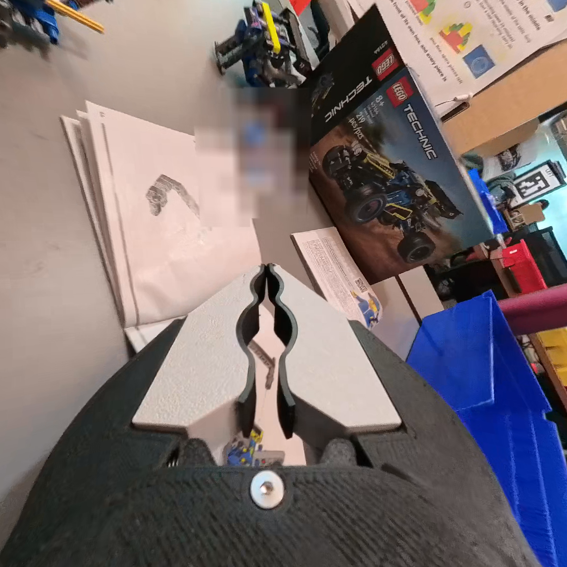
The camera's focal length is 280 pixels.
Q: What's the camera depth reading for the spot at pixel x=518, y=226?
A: About 3.095 meters from the camera.
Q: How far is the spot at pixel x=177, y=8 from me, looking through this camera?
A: I'd say 0.299 meters.
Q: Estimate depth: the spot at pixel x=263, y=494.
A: About 0.052 meters from the camera.
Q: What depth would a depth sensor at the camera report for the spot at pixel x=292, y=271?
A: I'd say 0.281 meters.
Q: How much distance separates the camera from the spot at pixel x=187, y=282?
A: 0.189 meters, roughly.
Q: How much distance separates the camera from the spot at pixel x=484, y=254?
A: Depth: 1.444 meters.
